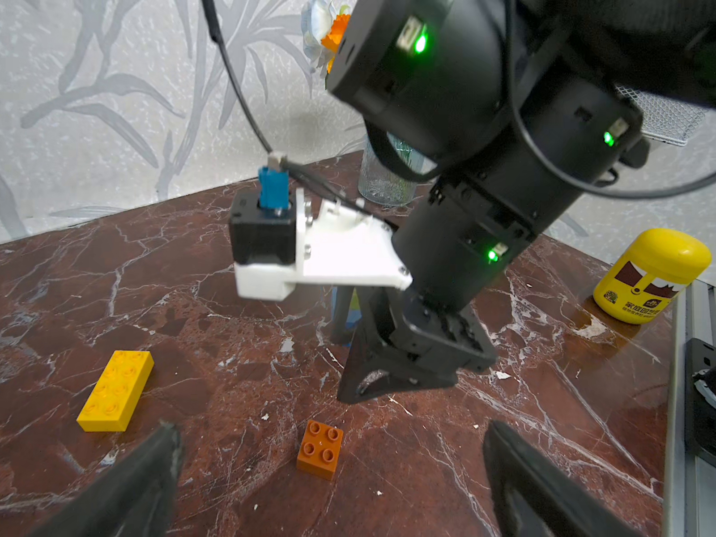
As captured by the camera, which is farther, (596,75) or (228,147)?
(228,147)

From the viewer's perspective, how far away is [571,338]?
430 millimetres

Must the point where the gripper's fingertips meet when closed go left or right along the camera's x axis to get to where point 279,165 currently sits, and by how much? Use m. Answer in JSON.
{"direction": "left", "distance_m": 0.027}

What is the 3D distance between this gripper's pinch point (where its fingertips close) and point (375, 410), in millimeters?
223

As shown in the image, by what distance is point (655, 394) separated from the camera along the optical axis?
1.264ft

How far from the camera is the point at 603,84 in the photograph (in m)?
0.122

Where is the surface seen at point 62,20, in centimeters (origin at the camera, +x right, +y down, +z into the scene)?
(-37.6, -29.6, 34.9)

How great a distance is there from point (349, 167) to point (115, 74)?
0.486 meters

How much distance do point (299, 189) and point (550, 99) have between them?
0.365 ft

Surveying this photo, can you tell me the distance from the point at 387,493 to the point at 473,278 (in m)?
0.195

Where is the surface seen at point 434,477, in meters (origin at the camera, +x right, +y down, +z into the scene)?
(0.064, 0.168, 0.267)

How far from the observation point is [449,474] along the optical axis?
27.1cm

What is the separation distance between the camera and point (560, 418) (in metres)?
0.335

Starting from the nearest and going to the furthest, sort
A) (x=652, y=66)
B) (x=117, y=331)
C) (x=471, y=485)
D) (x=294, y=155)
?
1. (x=652, y=66)
2. (x=471, y=485)
3. (x=117, y=331)
4. (x=294, y=155)

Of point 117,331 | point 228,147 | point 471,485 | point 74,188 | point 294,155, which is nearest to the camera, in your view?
point 471,485

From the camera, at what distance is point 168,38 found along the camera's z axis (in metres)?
0.442

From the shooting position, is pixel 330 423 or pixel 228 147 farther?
pixel 228 147

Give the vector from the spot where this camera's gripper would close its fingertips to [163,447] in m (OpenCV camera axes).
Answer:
(-0.047, -0.002, -0.014)

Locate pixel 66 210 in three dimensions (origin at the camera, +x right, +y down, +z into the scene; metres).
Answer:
(-0.461, -0.085, 0.435)

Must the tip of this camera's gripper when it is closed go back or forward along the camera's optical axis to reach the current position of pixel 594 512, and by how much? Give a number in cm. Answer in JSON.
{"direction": "back", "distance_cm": 3.0}

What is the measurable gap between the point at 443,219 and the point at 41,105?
0.545 meters

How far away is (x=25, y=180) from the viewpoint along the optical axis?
0.385 m

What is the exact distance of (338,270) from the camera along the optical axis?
15.1 cm

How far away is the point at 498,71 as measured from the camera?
10.4 centimetres

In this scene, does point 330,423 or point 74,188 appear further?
point 74,188

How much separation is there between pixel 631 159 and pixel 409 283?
110mm
